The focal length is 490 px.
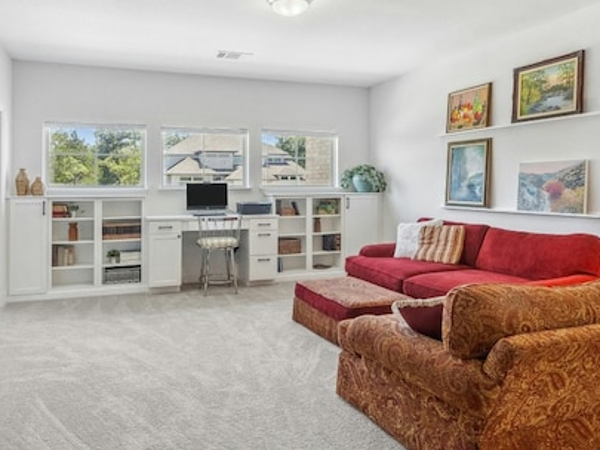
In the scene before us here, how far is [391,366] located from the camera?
2249 mm

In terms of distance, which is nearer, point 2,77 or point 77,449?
point 77,449

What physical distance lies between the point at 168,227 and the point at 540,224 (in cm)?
358

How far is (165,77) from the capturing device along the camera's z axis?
557 centimetres

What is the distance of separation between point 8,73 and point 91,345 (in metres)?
3.10

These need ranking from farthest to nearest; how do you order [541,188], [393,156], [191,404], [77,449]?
[393,156] > [541,188] > [191,404] > [77,449]

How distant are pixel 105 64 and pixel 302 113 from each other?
2.52 metres

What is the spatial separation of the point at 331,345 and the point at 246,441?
1480 millimetres

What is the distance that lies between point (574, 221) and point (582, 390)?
2549 mm

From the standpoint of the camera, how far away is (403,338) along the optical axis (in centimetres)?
224

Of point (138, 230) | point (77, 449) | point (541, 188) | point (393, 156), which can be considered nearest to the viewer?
point (77, 449)

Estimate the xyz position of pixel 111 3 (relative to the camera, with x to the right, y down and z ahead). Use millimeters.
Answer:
(-1426, -1678, 3511)

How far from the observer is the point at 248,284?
5.74 metres

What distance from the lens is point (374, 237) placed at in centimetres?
653

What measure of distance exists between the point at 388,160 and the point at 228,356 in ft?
12.7

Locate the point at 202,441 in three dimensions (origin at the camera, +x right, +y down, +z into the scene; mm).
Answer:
(-460, 1008, 2254)

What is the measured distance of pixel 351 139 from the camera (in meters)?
6.74

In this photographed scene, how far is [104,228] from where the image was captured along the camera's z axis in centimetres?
523

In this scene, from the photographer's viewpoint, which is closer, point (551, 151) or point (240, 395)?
point (240, 395)

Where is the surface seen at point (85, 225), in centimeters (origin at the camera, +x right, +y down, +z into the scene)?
(-241, 1, 523)

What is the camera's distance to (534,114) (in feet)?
14.6

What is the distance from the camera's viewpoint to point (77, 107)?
17.0 feet

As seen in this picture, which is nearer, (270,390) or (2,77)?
(270,390)
